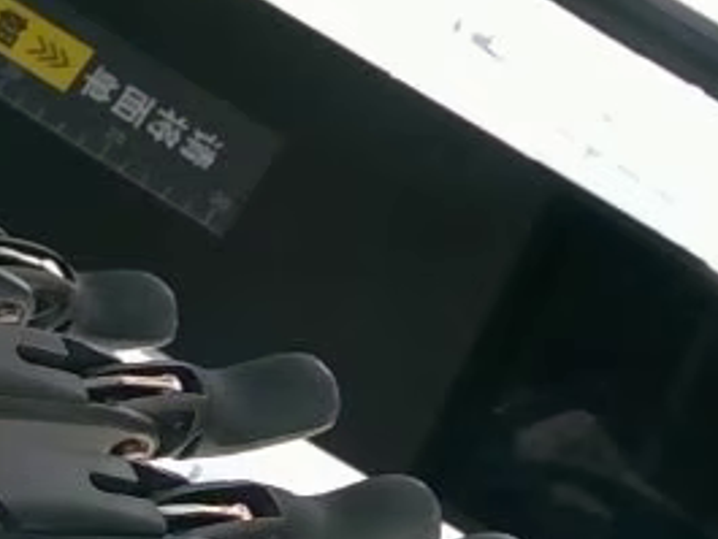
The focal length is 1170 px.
the depth at the spot at (676, 524)?
The spot at (676, 524) lies at roughly 43.5 centimetres from the camera.
Compute the depth of the spot at (619, 239) in camera coordinates.
Relative to the camera, the spot at (619, 239) sits at a depth of 45.2 centimetres.
I want to know how far the spot at (708, 377) is from the spot at (331, 320).
Between the spot at (708, 377) and the spot at (331, 320), the distance is 14.1 centimetres.
Estimate the camera's range to the spot at (708, 377).
The spot at (708, 377) sits 44.6 centimetres from the camera.
